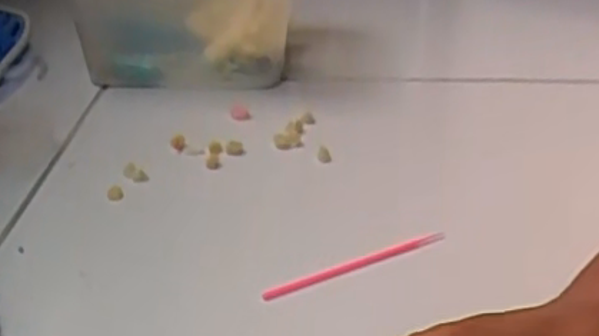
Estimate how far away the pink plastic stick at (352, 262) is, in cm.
36.1
